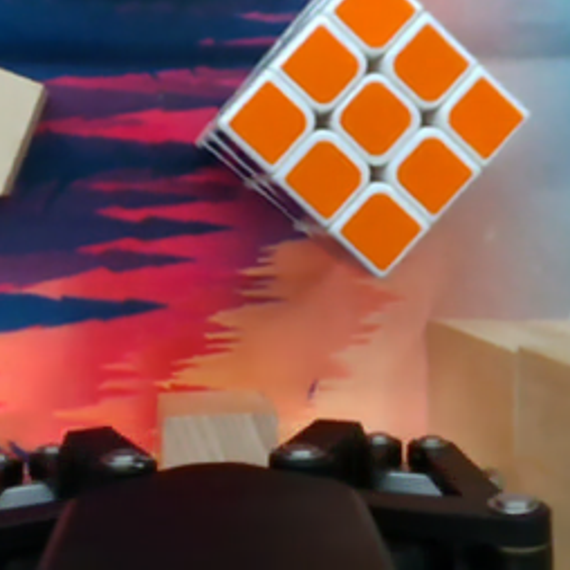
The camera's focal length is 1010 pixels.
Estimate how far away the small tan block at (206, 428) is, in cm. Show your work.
Actual size ≈ 3.1 cm
Opposite edges: (160, 430), (277, 427)
Size in the image = √((277 − 160)² + (430 − 427)²) = 117 px
Depth = focal length × actual size ÷ size in the image = 1010 × 3.1 ÷ 117 = 26.8 cm
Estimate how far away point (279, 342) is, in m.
0.294
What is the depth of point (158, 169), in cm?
28.9
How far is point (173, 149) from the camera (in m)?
0.290
